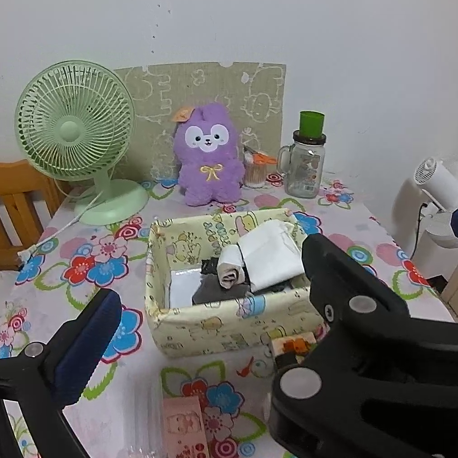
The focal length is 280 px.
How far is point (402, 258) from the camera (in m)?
0.443
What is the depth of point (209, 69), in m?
0.568
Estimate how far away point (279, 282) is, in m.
0.358
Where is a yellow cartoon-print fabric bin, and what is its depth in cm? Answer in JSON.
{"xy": [232, 325], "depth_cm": 26.3}
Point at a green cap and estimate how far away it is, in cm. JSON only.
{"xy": [310, 120], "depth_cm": 53.4}
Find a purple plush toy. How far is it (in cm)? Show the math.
Pixel: (205, 143)
Opposite edges: (179, 159), (237, 150)
Span in the image = √((237 - 179)² + (159 - 150)²) = 59 px
Physical span ≈ 12.4 cm
Depth = focal length × physical span / span in the image = 280 × 12.4 / 59 = 58.8 cm
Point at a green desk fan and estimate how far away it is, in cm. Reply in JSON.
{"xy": [74, 115], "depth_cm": 36.6}
